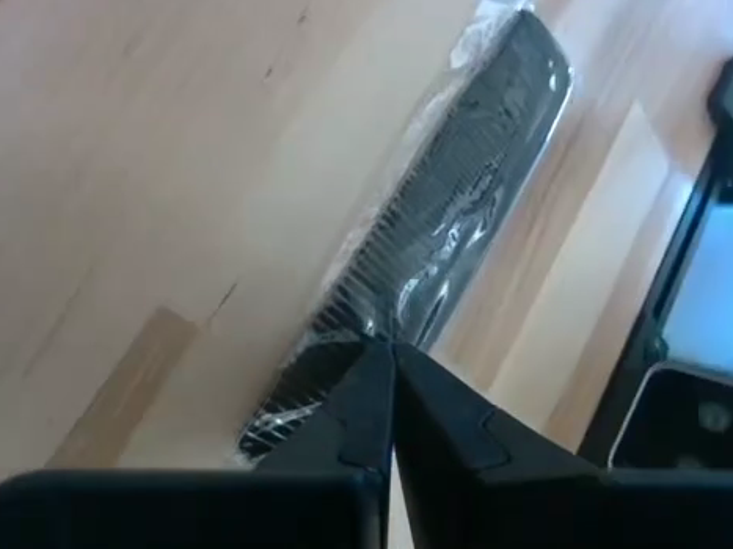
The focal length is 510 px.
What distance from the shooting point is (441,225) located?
122 millimetres

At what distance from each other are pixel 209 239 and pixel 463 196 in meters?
0.065

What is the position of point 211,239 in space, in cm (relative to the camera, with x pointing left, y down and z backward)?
(2.8, -0.6, -9.0)

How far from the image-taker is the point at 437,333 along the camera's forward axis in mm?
126

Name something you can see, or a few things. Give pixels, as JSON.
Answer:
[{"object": "clear wrapper", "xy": [473, 179]}]

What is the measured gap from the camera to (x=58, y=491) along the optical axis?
0.033 meters

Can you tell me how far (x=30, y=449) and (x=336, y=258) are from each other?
63 mm

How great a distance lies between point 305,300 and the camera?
4.03 inches

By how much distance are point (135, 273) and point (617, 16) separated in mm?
162

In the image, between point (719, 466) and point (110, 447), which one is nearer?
point (110, 447)

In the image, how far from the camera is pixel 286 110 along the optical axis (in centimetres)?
9.8

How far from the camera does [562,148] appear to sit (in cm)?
15.1

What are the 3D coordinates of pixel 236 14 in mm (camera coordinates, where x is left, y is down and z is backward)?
(23, -47, -90)

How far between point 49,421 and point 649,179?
0.630 ft

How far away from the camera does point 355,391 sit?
0.080 metres

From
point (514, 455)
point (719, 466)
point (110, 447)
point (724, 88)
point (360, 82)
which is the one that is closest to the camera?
point (514, 455)

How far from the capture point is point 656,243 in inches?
7.53

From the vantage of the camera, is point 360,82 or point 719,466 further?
point 719,466
